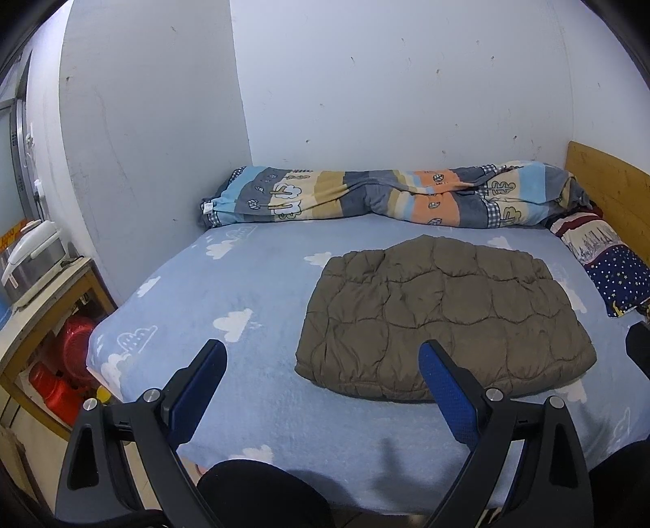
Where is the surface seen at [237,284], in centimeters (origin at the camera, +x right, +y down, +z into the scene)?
(-23.0, 3.4, 64.1)

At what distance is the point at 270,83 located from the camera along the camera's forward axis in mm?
1073

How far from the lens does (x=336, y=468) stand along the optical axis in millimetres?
267

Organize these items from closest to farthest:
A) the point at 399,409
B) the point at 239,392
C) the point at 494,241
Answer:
the point at 399,409, the point at 239,392, the point at 494,241

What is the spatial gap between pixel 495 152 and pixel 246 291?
4.496 ft

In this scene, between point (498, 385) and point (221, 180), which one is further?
point (221, 180)

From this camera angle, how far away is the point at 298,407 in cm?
35.1

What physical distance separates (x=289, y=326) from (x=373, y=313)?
0.648 ft

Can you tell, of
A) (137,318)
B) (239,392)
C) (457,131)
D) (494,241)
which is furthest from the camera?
(457,131)

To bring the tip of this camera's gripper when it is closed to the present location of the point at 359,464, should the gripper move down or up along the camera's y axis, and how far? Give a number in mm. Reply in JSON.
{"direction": "down", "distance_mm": 230}

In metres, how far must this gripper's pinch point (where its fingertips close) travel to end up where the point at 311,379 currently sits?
0.25

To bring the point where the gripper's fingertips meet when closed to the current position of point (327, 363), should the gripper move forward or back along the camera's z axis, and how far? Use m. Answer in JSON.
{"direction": "forward", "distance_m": 0.200}

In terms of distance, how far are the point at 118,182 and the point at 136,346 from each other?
20.79 inches

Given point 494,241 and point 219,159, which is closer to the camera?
point 494,241

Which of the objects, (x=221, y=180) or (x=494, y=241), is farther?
(x=221, y=180)

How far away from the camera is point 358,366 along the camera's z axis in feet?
1.06

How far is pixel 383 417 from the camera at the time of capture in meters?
0.32

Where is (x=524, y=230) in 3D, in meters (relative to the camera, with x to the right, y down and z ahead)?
(0.787, -0.164, 0.737)

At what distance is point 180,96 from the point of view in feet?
2.36

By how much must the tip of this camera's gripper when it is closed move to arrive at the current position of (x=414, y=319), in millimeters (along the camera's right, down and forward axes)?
(140, 38, 228)

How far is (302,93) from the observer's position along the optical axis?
1086 millimetres

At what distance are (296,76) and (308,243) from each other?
0.98 m

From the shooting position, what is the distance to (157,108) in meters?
0.63

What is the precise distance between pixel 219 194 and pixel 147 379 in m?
0.84

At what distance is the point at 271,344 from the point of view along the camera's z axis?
466 mm

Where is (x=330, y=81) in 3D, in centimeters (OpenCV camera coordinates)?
(3.5, -98.5, 102.0)

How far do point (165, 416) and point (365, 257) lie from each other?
1.464 feet
